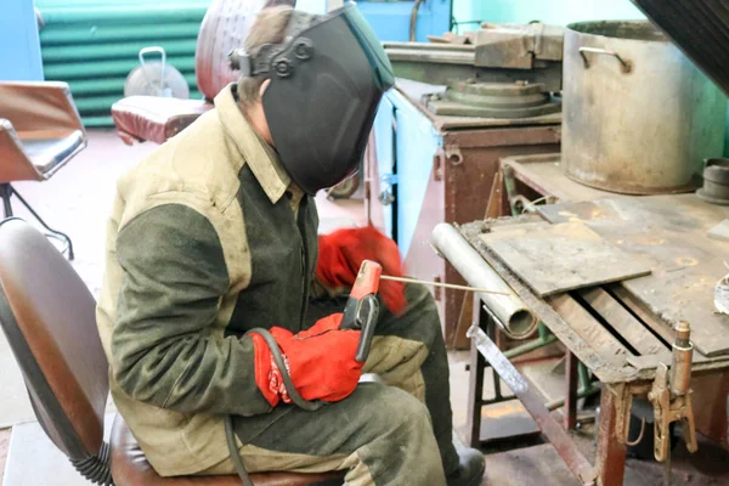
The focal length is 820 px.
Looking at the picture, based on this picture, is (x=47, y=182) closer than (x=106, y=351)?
No

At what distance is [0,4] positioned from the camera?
16.5ft

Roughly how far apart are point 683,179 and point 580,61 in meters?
0.39

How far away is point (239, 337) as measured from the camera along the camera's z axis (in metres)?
1.51

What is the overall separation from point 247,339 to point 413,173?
1570 mm

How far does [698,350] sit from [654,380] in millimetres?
88

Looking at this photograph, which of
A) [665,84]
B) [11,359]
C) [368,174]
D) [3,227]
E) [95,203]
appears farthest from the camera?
[95,203]

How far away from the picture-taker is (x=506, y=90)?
2518 mm

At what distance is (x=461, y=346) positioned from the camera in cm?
287

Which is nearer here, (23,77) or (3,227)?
(3,227)

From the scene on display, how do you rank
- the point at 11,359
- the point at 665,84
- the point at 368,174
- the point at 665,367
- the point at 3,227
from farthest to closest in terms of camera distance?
the point at 368,174 → the point at 11,359 → the point at 665,84 → the point at 3,227 → the point at 665,367

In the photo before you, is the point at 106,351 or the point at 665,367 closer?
the point at 665,367

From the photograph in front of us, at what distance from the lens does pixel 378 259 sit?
175cm

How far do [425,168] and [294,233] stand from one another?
127 cm

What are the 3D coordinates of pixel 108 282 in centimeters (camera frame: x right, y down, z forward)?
(-47, 7, 149)

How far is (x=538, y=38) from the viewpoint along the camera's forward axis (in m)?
2.47

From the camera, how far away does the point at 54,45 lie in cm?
567

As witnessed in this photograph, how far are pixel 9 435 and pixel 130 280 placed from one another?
4.77ft

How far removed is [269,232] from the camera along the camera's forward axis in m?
1.46

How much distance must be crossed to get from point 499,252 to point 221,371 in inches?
23.9

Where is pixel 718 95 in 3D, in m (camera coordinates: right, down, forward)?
(0.86, -0.36, 1.99)

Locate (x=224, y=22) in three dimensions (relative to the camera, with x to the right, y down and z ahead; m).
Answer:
(-0.65, -1.02, 3.79)

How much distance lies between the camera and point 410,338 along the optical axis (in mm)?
1732
